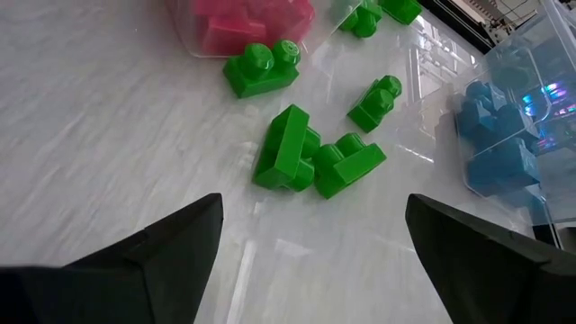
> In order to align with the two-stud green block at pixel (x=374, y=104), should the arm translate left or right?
right
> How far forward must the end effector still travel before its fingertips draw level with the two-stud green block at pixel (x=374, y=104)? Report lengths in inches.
8.0 inches
